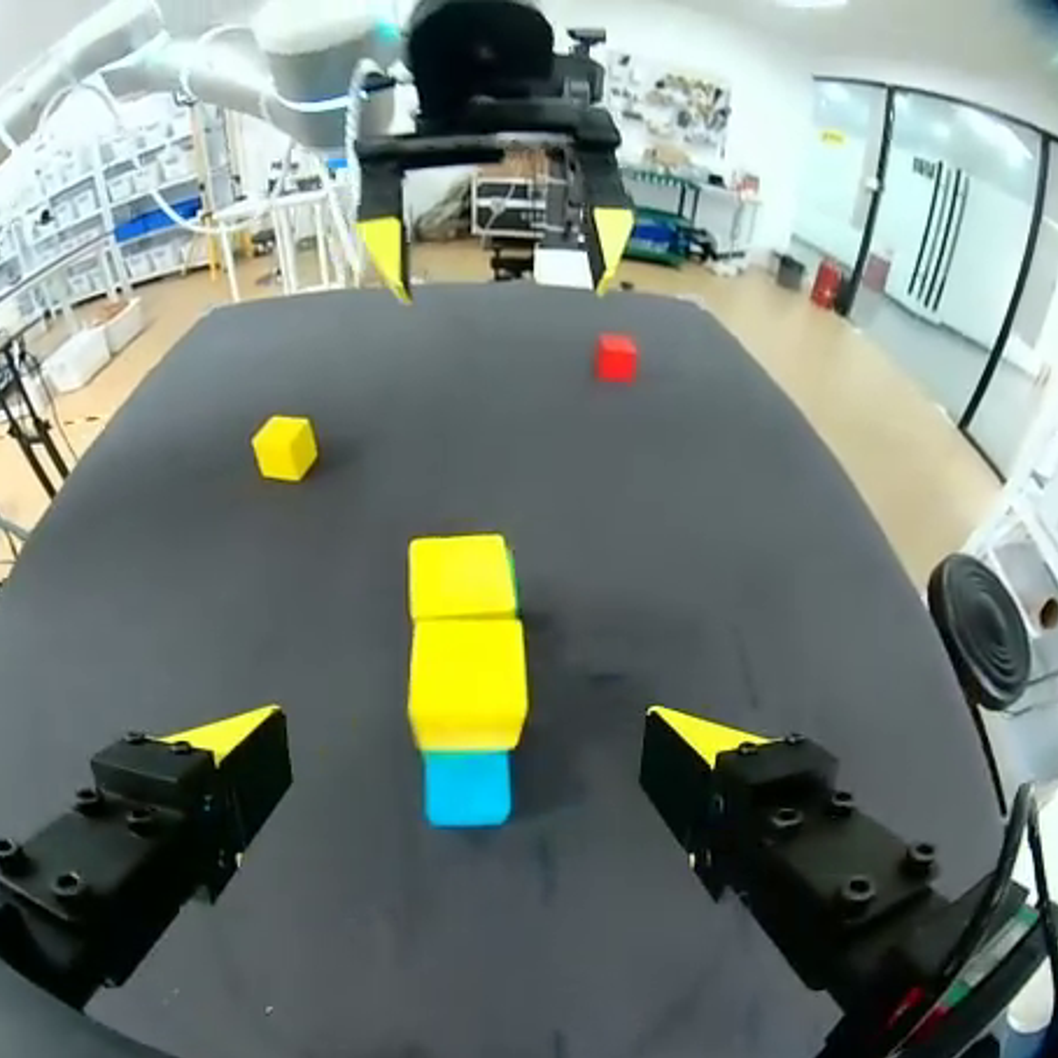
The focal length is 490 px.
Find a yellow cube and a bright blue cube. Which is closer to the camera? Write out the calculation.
Yellow cube: at (464, 697), depth ≈ 12.4 cm
Bright blue cube: at (464, 786), depth ≈ 16.0 cm
Compare the depths: 12.4 < 16.0
Answer: yellow cube
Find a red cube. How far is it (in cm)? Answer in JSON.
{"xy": [616, 348], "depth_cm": 39.0}
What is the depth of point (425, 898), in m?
0.154
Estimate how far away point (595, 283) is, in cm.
19.9
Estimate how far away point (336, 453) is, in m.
0.333
